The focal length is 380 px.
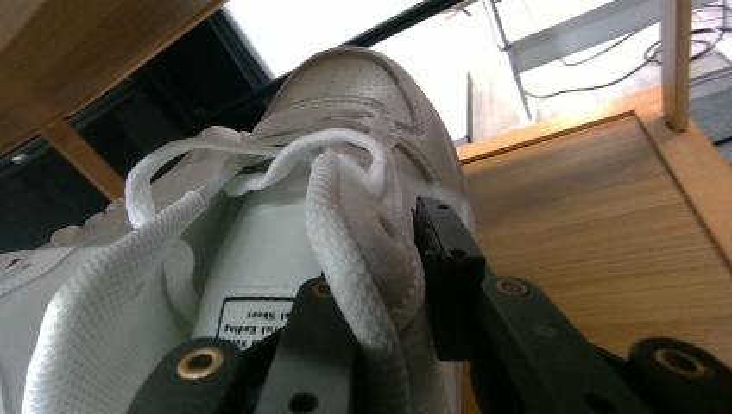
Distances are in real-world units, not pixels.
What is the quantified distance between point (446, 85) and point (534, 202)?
167.8 cm

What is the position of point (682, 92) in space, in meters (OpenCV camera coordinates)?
(0.166, -0.060, 0.195)

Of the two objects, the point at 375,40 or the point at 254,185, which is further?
the point at 375,40

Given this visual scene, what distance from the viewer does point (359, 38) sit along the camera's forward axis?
1.029 meters

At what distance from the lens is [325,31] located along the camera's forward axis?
4.521ft

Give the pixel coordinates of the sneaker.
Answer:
(363,95)

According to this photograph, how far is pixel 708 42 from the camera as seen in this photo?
5.088 feet

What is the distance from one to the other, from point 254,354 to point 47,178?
1316mm

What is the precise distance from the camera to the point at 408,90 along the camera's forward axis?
0.578 feet

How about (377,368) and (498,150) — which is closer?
(377,368)

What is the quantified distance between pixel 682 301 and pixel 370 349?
5.89 inches

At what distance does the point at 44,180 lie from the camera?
1038 mm

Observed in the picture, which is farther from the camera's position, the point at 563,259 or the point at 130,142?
the point at 130,142

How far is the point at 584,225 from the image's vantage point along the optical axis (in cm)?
19.4

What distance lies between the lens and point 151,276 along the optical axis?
0.298ft

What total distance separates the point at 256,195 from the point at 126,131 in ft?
4.605

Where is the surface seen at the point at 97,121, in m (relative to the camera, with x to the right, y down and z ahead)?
(-0.854, -0.271, 1.188)

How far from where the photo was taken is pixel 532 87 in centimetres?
197.9
